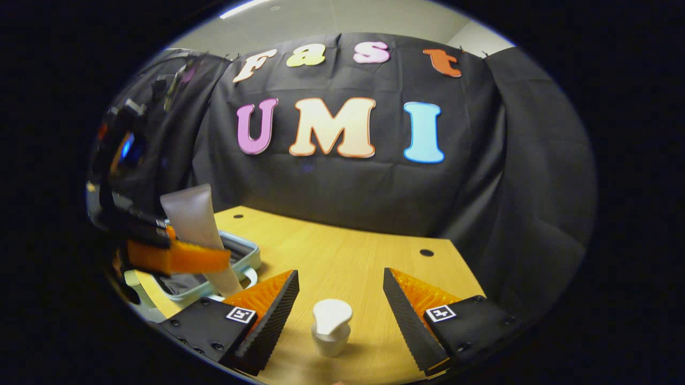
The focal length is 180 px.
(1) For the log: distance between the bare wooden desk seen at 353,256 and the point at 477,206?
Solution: 676 mm
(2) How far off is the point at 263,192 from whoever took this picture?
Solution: 831 mm
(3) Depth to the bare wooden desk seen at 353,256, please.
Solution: 542 mm
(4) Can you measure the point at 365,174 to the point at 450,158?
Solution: 399 mm
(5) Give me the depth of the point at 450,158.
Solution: 633 mm
